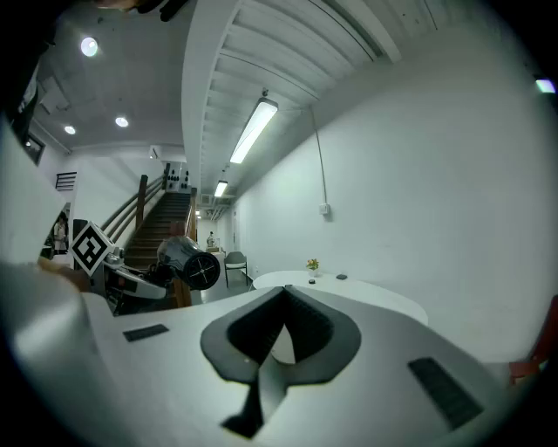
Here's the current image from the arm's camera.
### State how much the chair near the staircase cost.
Can't tell from the photo.

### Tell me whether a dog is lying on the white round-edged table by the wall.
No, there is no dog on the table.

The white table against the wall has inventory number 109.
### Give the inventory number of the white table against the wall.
109

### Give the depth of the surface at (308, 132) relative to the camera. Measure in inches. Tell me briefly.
Around 52.2 in.

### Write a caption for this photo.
A fisheye view from a gripper shows a white room with a staircase, a table by the wall and long ceiling lights.

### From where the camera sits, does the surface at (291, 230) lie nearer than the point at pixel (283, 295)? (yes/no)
No.

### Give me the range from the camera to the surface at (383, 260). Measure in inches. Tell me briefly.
The depth is 28.5 in.

